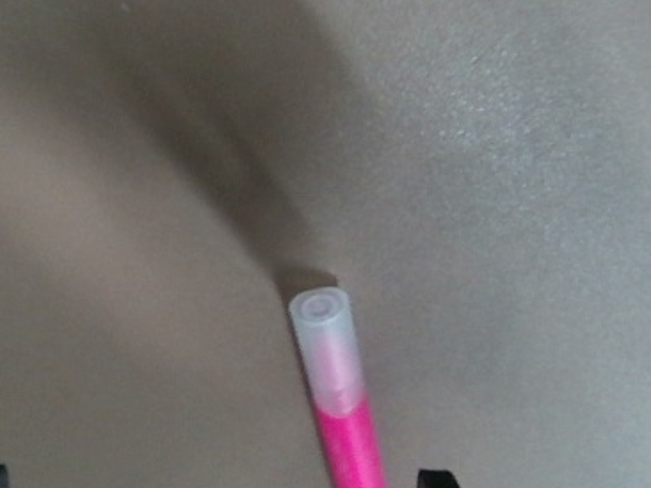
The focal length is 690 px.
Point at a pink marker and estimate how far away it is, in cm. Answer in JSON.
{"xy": [349, 455], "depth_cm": 21.0}
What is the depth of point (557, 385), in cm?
21.0
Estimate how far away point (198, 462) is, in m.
0.226
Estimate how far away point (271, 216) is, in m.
0.174
